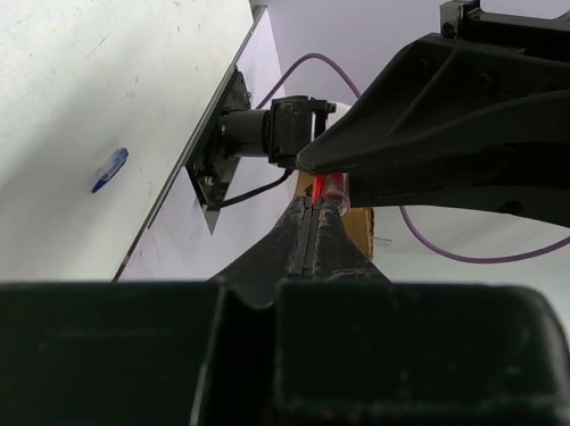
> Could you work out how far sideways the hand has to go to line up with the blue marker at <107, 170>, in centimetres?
About 17.8 centimetres left.
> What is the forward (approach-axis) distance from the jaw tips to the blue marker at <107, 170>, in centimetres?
The blue marker at <107, 170> is 13.8 centimetres ahead.
